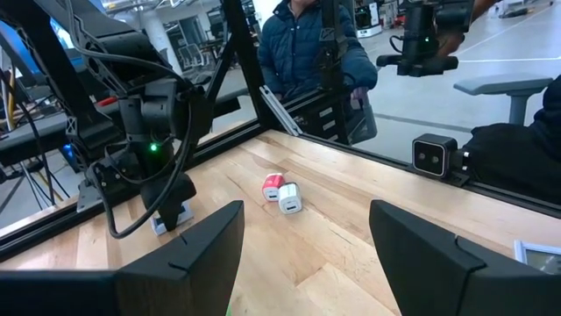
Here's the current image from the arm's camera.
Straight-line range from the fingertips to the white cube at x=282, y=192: 11.1 inches.
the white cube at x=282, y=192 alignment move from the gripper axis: 0.5 inches to the left and 4.7 inches down.
